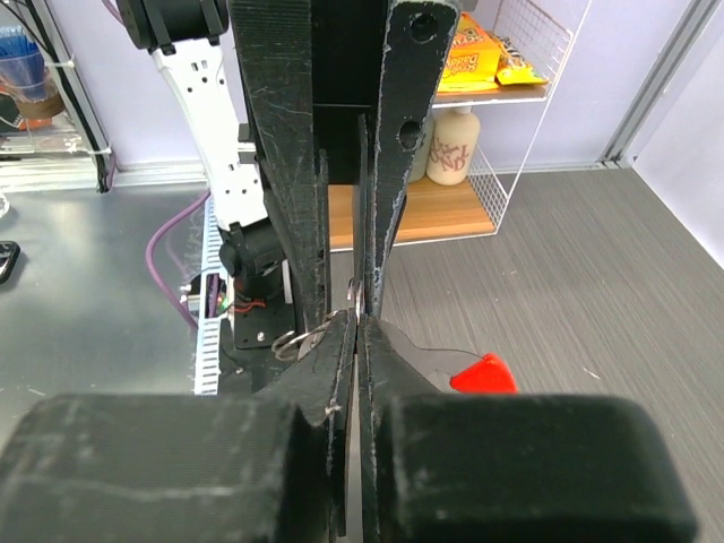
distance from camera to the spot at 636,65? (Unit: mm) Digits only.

809

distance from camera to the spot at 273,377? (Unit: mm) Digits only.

550

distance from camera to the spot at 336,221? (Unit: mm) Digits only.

725

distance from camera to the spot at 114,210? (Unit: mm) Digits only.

718

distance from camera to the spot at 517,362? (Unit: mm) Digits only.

594

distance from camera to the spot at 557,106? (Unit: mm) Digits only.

851

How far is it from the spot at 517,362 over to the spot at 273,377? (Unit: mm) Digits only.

323

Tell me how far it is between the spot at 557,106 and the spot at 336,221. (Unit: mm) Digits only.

497

